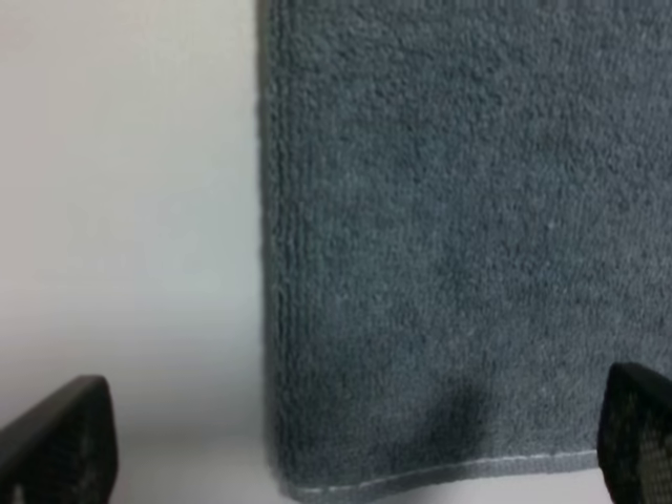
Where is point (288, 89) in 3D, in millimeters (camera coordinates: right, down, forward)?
(-10, -34, 132)

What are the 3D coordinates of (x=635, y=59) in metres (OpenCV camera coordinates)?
(0.066, -0.043, 0.143)

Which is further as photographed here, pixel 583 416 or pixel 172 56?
pixel 583 416

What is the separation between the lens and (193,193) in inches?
5.28

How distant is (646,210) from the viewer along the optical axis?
0.156 m

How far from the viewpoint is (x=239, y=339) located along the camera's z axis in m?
0.146

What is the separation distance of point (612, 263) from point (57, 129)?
0.129 meters

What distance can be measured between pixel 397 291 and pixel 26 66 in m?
0.088

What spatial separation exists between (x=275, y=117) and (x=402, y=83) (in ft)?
0.092

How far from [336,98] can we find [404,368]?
0.066m

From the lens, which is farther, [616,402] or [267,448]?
[267,448]

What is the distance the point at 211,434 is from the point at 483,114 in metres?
0.096

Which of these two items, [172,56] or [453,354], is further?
[453,354]

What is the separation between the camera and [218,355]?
0.479 ft

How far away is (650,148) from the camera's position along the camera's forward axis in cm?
15.1

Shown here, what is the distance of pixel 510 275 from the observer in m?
0.154

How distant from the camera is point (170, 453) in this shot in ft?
0.494

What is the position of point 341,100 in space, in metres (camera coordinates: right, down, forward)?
(0.001, -0.032, 0.134)

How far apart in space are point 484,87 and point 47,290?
102mm

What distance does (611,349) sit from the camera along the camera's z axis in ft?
0.546

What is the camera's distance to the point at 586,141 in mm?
147
